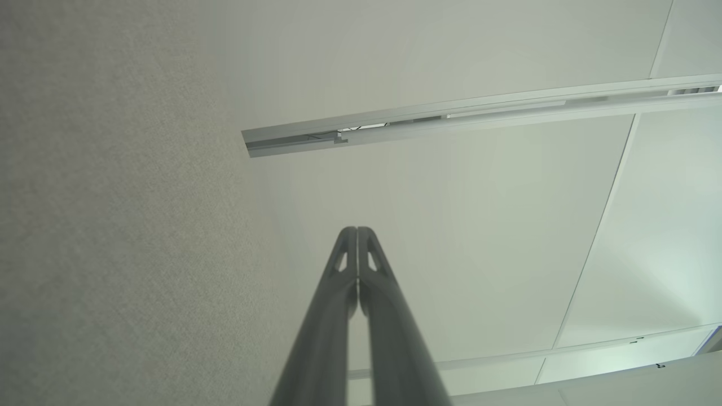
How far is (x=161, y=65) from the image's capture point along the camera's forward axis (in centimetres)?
20.3

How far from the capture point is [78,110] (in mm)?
134

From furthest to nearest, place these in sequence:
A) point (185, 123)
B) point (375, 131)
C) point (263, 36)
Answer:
point (375, 131) → point (263, 36) → point (185, 123)

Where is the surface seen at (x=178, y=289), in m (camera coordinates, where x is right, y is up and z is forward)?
(-0.130, -0.054, 0.192)

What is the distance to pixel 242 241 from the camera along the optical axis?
300mm

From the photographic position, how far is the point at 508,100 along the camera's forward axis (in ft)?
2.181

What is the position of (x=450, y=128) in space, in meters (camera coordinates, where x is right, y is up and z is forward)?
(0.224, 0.215, 0.691)

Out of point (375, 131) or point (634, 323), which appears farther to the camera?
point (634, 323)

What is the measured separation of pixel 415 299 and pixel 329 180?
51.6 cm

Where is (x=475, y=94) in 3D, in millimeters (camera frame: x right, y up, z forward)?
(272, 287, 655)

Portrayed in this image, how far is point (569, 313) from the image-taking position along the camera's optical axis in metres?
1.048

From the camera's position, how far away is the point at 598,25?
0.594 meters

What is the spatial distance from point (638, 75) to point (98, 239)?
1.037m

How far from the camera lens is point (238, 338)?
262mm

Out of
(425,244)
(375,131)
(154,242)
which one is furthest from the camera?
(425,244)

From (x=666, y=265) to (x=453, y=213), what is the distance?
90.2cm

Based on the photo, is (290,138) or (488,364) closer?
(290,138)

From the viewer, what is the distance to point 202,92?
263mm

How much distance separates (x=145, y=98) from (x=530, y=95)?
0.764 meters

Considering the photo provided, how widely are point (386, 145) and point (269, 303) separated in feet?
1.629

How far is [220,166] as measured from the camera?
0.278 meters

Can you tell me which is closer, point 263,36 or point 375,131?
point 263,36

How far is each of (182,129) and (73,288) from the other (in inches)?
5.60
